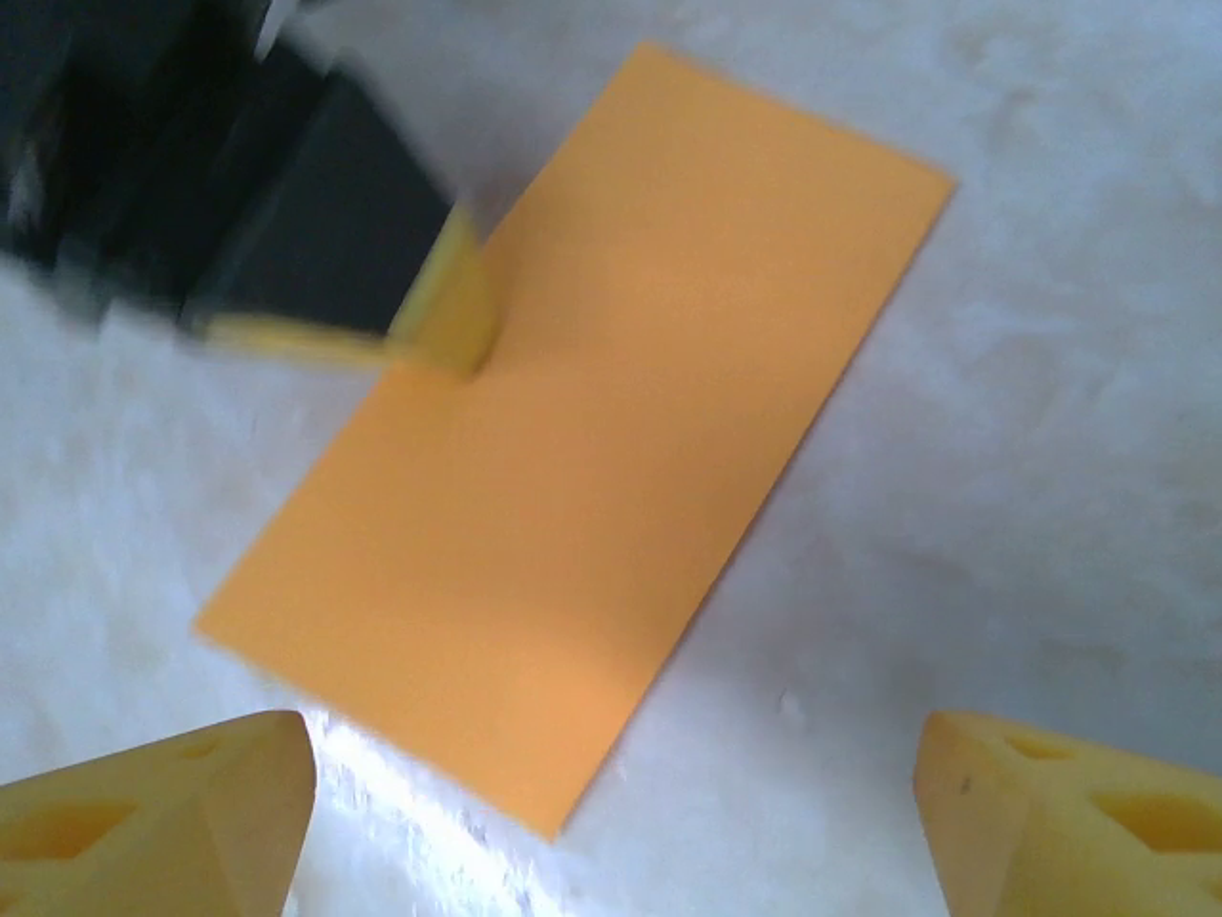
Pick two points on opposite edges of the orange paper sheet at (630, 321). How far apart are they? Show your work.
Physical size: about 20.8 cm
Edges: (376, 730), (769, 100)
Size in pixels = sqrt((769 - 376)^2 + (730 - 100)^2) = 743 px
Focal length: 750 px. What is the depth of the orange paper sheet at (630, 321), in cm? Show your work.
Depth = focal length * physical size / size in pixels = 750 * 20.8 / 743 = 21.0 cm
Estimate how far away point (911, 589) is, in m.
0.178
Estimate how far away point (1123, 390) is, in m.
0.178
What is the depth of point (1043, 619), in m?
0.171
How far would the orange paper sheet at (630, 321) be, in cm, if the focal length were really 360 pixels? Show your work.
Depth = focal length * physical size / size in pixels = 360 * 20.8 / 743 = 10.1 cm
